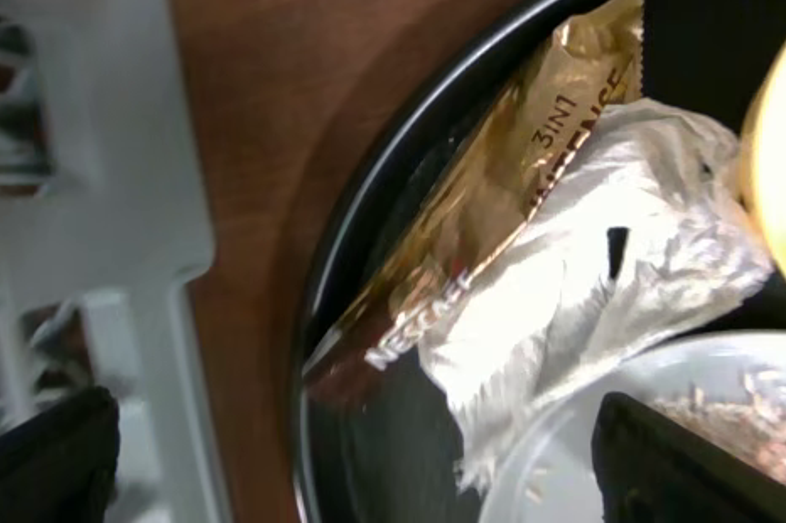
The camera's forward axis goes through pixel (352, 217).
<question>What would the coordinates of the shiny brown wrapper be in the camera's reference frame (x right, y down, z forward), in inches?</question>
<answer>(2.8, -1.8, 6.7)</answer>
